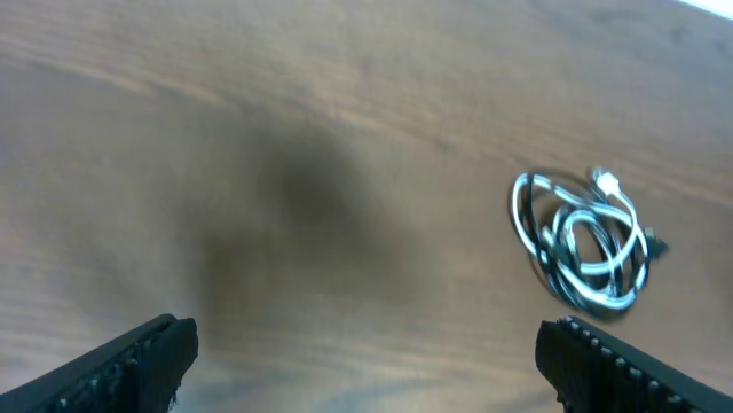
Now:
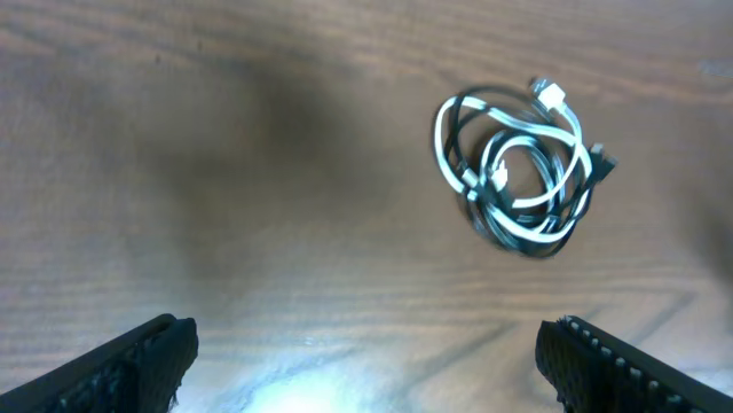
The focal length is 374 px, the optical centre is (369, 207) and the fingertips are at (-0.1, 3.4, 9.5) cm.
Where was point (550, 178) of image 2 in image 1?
[610, 250]
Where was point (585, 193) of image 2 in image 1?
[642, 268]
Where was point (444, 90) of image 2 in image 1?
[518, 169]
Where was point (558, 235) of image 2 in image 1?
[621, 303]
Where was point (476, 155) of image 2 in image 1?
[547, 223]
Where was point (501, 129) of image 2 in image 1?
[566, 204]
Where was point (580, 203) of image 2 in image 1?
[639, 276]
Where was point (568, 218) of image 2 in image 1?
[630, 287]
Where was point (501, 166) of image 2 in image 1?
[569, 234]
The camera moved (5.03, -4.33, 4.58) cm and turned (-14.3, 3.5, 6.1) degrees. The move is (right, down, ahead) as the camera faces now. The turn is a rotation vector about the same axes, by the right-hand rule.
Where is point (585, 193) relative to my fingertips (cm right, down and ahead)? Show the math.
In image 1: (642, 268)
Lens distortion: small
Without the rotation = (642, 268) rotated by (14.3, -3.5, -6.1) degrees = (608, 147)
Parallax in y = 147 - 193 = -46 px
Pixels from centre = 147 - 207 = -60 px
Depth = (focal length × move down - pixels from centre × move ahead) / parallax = (374 × (-4.33) - (-60) × 4.58) / (-46) = (-1619.42 - (-274.8)) / (-46) = -1344.62 / (-46) = 29.2 cm
Right of the camera ≈ 17.1 cm
Down from the camera ≈ -1.1 cm
Offset = (right, down, depth) - fingertips = (17.1, -1.1, 29.2) - (-0.1, 3.4, 9.5) = (17.2, -4.5, 19.7) cm
Is that point where the fingertips would close? no
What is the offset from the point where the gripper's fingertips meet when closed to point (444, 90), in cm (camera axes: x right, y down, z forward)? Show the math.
In image 1: (518, 169)
Lens distortion: small
Without the rotation = (518, 169) rotated by (14.3, -3.5, -6.1) degrees = (490, 57)
Parallax in x = 490 - 444 = 46 px
Pixels from centre = 490 - 369 = 121 px
Depth = (focal length × move right - pixels from centre × move ahead) / parallax = (374 × 5.03 - 121 × 4.58) / 46 = (1881.22 - 554.18) / 46 = 1327.04 / 46 = 28.8 cm
Right of the camera = (x - centre x) × depth / focal length = (444 - 369) × 28.8 / 374 = 5.8 cm
Down from the camera = (y - centre y) × depth / focal length = (90 - 207) × 28.8 / 374 = -9.0 cm
Offset = (right, down, depth) - fingertips = (5.8, -9.0, 28.8) - (-0.1, 3.4, 9.5) = (5.9, -12.4, 19.3) cm
Is that point where the fingertips would close? no
